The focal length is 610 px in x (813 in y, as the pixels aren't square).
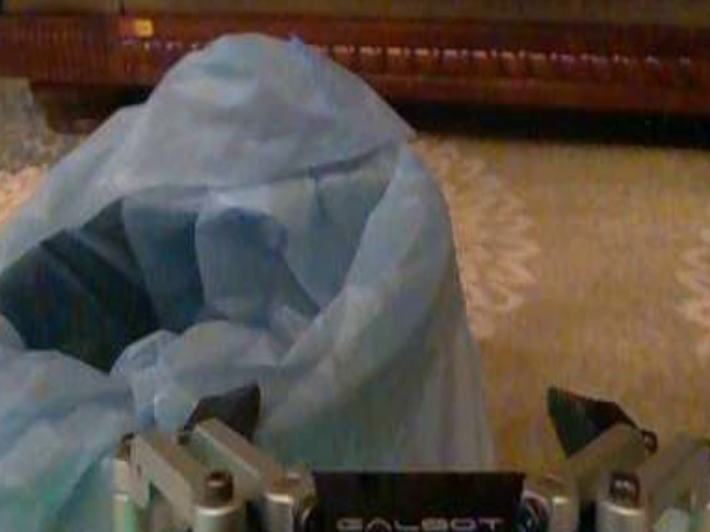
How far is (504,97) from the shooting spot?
83.3 centimetres

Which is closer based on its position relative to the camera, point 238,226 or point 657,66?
point 238,226

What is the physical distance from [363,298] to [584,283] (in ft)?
1.737

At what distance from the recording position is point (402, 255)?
24.9 cm

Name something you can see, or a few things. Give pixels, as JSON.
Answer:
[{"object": "bag", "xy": [231, 287]}]

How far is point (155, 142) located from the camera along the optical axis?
324mm

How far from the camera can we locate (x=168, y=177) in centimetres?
31.8

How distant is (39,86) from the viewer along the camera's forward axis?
3.334 feet

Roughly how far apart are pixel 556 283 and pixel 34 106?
0.965 meters

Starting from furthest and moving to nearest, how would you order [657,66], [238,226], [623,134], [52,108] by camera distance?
[52,108], [623,134], [657,66], [238,226]

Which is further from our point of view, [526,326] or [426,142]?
[426,142]

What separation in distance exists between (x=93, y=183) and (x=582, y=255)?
582 mm

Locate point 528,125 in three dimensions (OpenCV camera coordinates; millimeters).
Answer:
(283, -171, 963)

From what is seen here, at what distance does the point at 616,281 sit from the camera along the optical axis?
0.690 m

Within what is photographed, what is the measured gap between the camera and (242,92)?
12.86 inches

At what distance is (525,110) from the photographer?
983 mm

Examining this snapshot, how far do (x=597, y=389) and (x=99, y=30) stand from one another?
2.639ft

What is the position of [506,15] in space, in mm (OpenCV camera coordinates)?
(206, -255, 799)
